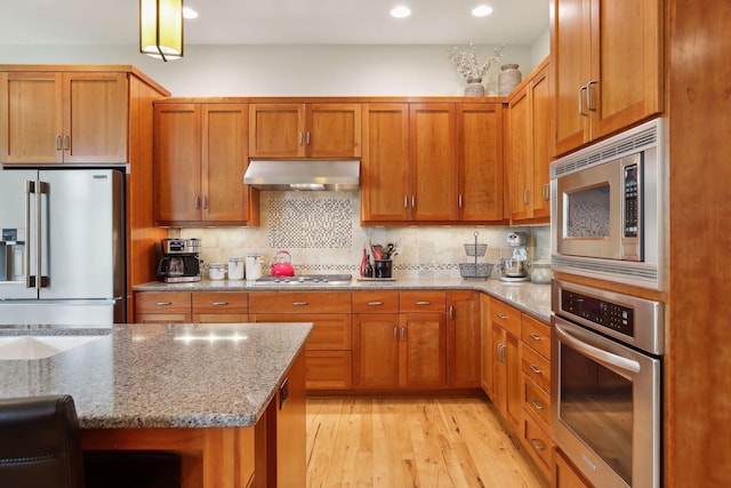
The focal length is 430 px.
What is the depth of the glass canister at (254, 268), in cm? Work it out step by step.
Edges: (253, 252), (253, 280)
True size ≈ 24.1 cm
Size in pixels = 280 - 252 = 28 px
Depth = focal length × true size / size in pixels = 430 × 24.1 / 28 = 370.1 cm
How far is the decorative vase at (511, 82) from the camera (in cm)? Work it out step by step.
Edges: (507, 63), (507, 96)
True size ≈ 27.0 cm
Size in pixels = 96 - 63 = 33 px
Depth = focal length × true size / size in pixels = 430 × 27.0 / 33 = 351.8 cm
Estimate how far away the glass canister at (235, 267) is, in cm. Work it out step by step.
Edges: (235, 257), (235, 280)
True size ≈ 20.2 cm
Size in pixels = 280 - 257 = 23 px
Depth = focal length × true size / size in pixels = 430 × 20.2 / 23 = 377.7 cm
